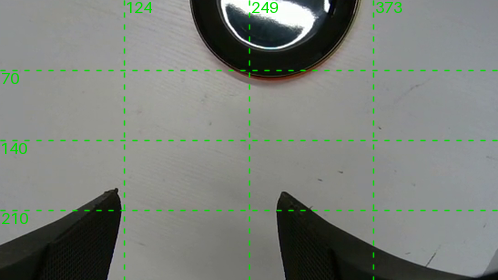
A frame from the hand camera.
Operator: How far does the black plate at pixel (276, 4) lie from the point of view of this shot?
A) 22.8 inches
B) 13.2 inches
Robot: B)
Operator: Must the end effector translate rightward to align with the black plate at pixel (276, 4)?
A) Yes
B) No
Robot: A)
